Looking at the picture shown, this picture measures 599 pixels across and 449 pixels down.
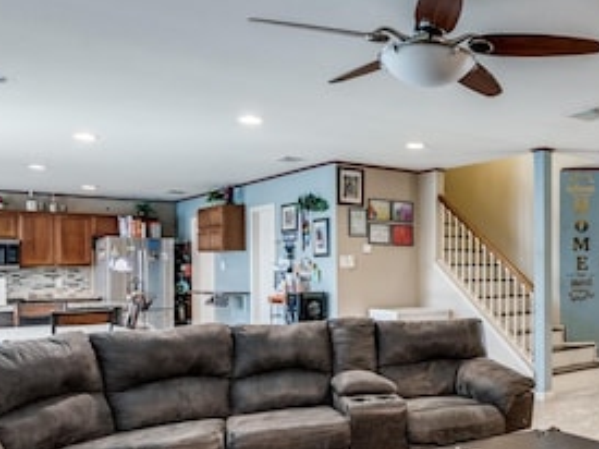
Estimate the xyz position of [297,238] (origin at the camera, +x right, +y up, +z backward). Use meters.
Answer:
(0.02, -0.17, -7.85)

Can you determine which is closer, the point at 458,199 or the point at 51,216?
the point at 458,199

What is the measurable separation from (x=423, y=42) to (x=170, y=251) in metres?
8.71

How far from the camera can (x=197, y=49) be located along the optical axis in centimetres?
360

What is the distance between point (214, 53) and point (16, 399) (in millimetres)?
1917

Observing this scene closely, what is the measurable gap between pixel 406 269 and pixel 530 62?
13.9 ft

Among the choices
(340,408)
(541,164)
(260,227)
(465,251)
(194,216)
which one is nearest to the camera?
(340,408)

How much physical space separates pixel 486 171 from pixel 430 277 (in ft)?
5.98

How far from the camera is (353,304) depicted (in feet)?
23.2

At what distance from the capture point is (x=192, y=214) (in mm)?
10962

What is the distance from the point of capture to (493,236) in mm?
8054

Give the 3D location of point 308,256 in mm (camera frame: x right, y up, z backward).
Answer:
(138, -368, -7600)

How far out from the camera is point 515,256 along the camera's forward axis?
782 cm

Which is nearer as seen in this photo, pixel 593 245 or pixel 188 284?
pixel 593 245

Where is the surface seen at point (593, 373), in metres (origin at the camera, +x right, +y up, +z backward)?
(3.05, -1.56, -6.25)

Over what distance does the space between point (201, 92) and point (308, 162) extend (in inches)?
113

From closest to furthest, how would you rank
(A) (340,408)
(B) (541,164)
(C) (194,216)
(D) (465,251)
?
(A) (340,408), (B) (541,164), (D) (465,251), (C) (194,216)

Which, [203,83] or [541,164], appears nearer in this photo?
[203,83]

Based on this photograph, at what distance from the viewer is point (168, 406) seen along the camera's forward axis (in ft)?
12.3

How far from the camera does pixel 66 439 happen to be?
3.37 metres

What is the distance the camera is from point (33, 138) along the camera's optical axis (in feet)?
20.5

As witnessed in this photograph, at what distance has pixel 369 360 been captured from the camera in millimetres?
4102

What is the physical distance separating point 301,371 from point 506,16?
2.38 metres
